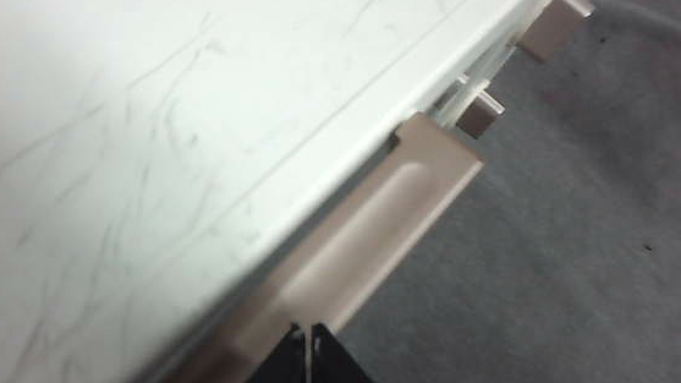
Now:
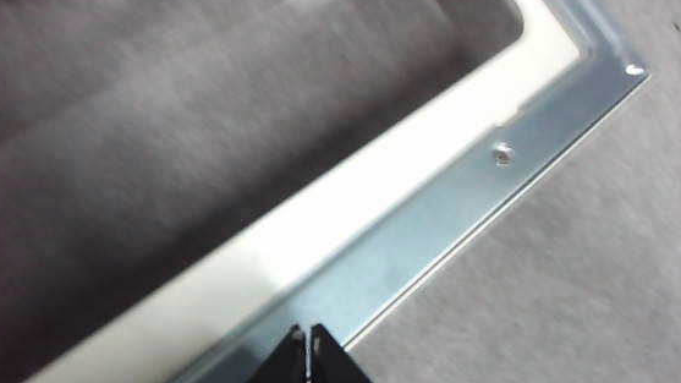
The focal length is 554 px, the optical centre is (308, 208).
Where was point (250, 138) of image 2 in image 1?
out of view
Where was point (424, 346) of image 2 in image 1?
out of view
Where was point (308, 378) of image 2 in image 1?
on the gripper
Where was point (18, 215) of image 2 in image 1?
out of view
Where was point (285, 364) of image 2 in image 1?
on the gripper
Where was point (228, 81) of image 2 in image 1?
out of view
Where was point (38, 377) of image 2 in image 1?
out of view
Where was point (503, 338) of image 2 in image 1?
out of view
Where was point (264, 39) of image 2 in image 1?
hidden
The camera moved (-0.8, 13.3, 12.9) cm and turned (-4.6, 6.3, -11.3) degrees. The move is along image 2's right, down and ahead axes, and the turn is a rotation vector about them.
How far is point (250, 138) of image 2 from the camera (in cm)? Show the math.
In image 1: out of view, so can't triangulate
Depth ≈ 19.7 cm
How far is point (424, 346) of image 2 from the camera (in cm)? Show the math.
In image 1: out of view, so can't triangulate
Depth ≈ 19.9 cm
